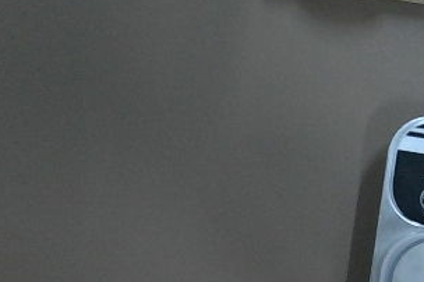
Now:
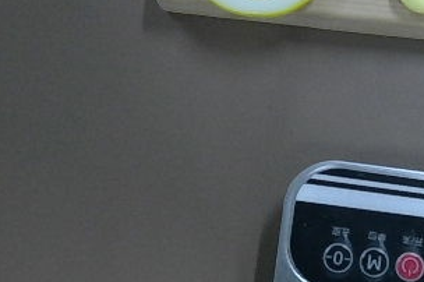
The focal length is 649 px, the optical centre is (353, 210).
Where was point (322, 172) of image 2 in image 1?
[420, 126]
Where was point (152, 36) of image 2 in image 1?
[271, 6]
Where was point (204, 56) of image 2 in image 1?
[315, 24]
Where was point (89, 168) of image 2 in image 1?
[218, 119]
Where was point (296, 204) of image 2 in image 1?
[398, 153]
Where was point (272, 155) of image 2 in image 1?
[372, 112]
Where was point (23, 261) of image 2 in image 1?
[161, 197]
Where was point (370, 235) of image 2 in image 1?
out of view
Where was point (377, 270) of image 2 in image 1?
out of view
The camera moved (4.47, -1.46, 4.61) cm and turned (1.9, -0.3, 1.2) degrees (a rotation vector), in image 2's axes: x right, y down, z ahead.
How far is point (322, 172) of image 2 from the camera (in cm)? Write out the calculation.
In image 1: (420, 126)
Lens distortion: small
With the camera's turn undone = (420, 126) rotated by (-1.9, 0.3, -1.2) degrees = (422, 146)
Parallax in x = 422 - 322 = 100 px
Pixels from centre = 422 - 353 = 69 px
Depth = (focal length * move right - pixels from centre * move ahead) / parallax = (649 * 4.47 - 69 * 4.61) / 100 = (2901.03 - 318.09) / 100 = 2582.94 / 100 = 25.8 cm
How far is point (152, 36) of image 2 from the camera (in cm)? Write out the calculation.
In image 1: (271, 6)
Lens distortion: small
With the camera's turn undone = (271, 6) rotated by (-1.9, 0.3, -1.2) degrees = (271, 31)
Parallax in x = 271 - 152 = 119 px
Pixels from centre = 271 - 353 = -82 px
Depth = (focal length * move right - pixels from centre * move ahead) / parallax = (649 * 4.47 - (-82) * 4.61) / 119 = (2901.03 - (-378.02)) / 119 = 3279.05 / 119 = 27.6 cm
